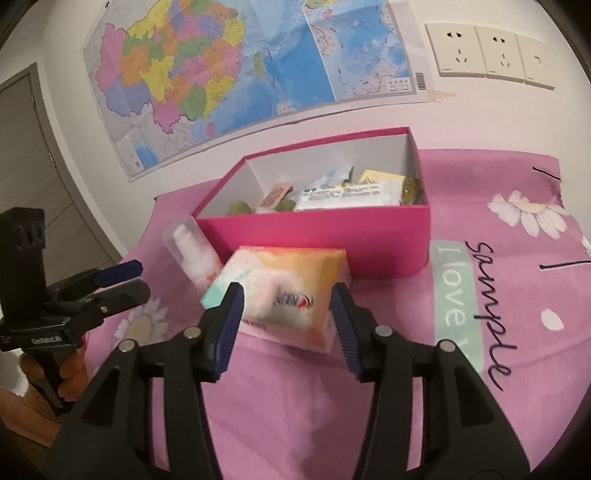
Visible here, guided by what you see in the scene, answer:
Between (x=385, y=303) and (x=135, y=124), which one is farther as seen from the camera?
(x=135, y=124)

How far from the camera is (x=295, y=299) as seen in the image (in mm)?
175

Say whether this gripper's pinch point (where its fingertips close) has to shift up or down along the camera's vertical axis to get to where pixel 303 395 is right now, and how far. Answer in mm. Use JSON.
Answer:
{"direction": "down", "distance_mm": 99}

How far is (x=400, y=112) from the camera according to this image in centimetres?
28.7

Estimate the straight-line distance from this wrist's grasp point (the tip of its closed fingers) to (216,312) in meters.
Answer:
0.052

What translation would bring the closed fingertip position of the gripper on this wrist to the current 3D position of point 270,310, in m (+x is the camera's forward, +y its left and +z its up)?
(0.046, 0.014, -0.027)

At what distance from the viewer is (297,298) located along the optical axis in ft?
0.571

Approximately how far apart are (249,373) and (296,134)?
14.77 inches

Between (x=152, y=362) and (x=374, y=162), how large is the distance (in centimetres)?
34.3

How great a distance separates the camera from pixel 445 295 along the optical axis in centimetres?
17.3

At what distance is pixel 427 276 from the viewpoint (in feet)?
0.650

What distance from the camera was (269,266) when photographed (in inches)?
8.41

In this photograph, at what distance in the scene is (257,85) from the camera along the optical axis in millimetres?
344

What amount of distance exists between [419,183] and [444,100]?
0.177m

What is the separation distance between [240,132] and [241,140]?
19 millimetres

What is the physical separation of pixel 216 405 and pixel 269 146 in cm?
42.6

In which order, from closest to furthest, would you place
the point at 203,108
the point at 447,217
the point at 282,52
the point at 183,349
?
the point at 183,349 < the point at 447,217 < the point at 282,52 < the point at 203,108

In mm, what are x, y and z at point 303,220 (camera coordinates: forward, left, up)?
(204, -15, 10)

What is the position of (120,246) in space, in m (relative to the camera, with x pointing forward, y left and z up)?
(1.293, 1.170, -0.100)

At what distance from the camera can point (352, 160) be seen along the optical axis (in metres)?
0.324

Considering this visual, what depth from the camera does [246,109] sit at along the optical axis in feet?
1.264

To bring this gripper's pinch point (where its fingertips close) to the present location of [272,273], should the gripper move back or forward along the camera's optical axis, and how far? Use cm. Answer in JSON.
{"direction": "forward", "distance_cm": 7.6}

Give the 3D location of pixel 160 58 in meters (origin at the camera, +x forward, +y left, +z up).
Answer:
(0.351, 0.293, 0.404)

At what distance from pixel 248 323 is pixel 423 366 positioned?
6.29 inches

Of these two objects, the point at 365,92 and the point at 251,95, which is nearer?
the point at 365,92

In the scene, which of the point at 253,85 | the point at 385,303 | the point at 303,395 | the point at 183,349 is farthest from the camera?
the point at 253,85

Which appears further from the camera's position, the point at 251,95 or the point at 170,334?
the point at 251,95
